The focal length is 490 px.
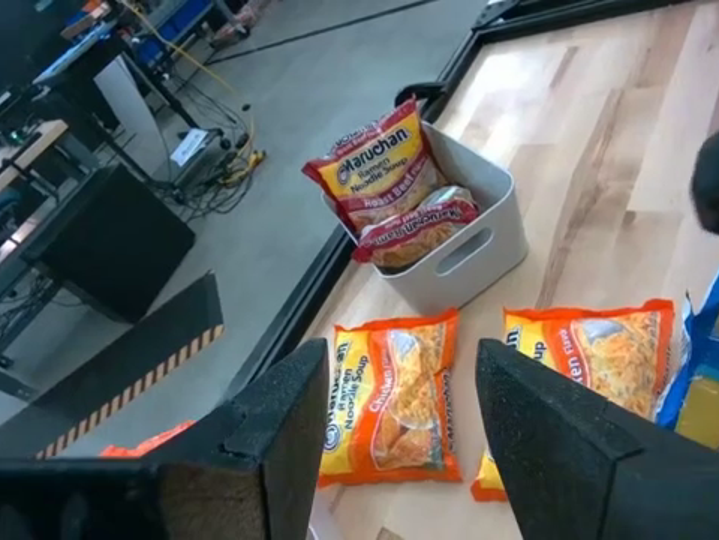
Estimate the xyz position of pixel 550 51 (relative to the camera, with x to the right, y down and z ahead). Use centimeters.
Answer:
(24.9, -28.4, 63.2)

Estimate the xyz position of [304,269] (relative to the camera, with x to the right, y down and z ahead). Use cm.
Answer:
(-24.1, -0.3, 214.5)

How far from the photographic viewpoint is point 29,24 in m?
3.26

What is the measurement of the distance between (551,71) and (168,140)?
12.196ft

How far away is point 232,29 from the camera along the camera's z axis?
5052 mm

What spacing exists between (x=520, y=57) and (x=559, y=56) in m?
0.06

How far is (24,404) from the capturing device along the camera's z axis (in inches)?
100.68

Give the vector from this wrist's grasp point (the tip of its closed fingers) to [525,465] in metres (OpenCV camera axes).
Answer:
(0.018, 0.013, -0.029)

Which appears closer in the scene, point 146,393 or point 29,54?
point 146,393

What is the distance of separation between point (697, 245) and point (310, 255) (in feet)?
6.14

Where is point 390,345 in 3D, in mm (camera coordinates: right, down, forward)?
(26, 65, 420)

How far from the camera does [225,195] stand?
3.02 m

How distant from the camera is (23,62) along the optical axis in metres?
3.33

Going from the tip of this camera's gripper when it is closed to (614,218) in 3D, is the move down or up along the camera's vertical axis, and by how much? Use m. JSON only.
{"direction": "up", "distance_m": 0.065}

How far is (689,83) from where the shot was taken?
1.568 feet

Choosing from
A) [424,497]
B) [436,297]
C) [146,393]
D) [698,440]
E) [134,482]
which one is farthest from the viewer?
[146,393]

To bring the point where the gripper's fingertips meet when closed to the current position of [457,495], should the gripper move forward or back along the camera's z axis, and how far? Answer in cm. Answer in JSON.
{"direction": "forward", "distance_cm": 23.3}

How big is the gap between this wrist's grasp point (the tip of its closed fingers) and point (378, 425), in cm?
27.5

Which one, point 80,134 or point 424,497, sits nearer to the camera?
point 424,497

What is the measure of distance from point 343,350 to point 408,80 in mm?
2702

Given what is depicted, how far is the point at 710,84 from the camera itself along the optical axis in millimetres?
465

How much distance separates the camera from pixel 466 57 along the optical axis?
2.322 feet

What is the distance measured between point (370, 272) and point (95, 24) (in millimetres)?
3552

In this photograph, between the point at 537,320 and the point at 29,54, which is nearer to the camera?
the point at 537,320

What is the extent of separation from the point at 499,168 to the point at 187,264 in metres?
2.51

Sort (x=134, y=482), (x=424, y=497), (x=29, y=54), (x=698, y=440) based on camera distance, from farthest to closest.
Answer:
(x=29, y=54), (x=424, y=497), (x=698, y=440), (x=134, y=482)

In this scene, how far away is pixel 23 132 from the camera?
268.1cm
